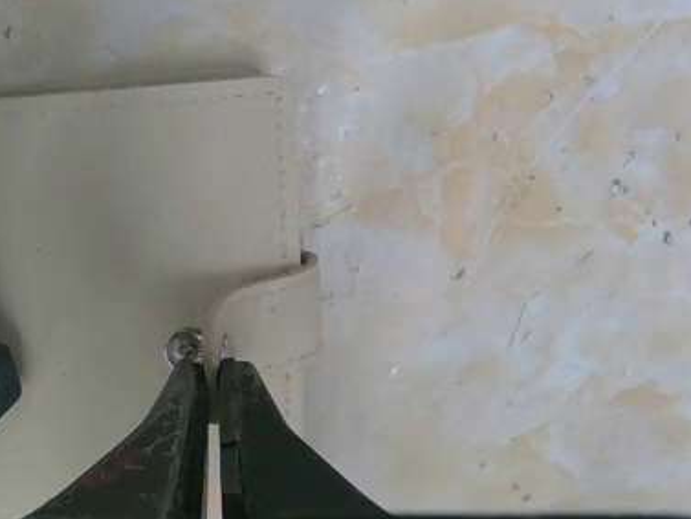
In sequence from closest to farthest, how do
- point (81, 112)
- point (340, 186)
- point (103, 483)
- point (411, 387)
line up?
point (103, 483) → point (81, 112) → point (340, 186) → point (411, 387)

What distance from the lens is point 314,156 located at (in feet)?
0.562

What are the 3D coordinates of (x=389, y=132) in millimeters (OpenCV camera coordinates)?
(9, -27, 175)

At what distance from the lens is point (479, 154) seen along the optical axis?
18.4 centimetres

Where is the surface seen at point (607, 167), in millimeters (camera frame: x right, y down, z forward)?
(60, -21, 195)

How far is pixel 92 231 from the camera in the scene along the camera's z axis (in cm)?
15.0

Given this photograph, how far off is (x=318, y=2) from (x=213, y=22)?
22mm

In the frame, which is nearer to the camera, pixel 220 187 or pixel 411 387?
pixel 220 187

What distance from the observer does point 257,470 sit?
3.54 inches

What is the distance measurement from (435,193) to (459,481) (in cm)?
7.8

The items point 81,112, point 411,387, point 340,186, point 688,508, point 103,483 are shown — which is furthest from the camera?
point 688,508

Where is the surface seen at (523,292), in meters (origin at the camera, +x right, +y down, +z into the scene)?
(0.042, 0.008, 0.198)

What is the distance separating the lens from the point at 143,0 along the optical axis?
0.496ft

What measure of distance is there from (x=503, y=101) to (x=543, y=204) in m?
0.027

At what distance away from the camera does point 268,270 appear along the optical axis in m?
0.164

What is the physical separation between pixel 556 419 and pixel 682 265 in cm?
5.0

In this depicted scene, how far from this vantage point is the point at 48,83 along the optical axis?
0.150 meters

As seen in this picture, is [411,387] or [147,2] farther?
[411,387]

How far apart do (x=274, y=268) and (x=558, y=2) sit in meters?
0.084

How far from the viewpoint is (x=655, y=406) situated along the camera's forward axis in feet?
0.727

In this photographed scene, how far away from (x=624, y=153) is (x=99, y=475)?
0.150 metres

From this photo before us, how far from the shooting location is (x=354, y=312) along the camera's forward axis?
7.31 inches

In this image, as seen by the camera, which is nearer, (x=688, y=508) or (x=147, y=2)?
(x=147, y=2)
